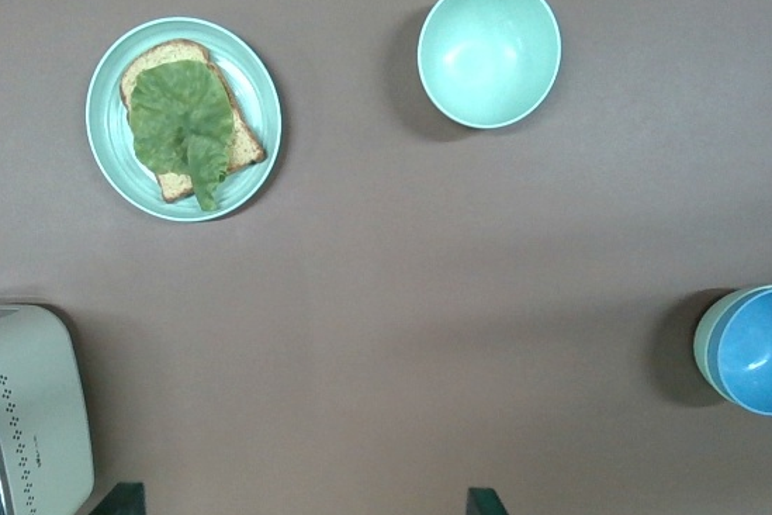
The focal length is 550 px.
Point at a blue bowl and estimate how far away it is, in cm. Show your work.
Pixel: (753, 351)
Endpoints: (739, 290), (739, 405)
Size in the image = 405 - 290 = 115 px
Actual size ≈ 12.1 cm
Depth = focal length * actual size / size in the image = 550 * 12.1 / 115 = 57.9 cm
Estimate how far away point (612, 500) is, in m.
0.661
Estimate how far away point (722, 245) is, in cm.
59.9
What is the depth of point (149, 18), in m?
0.554
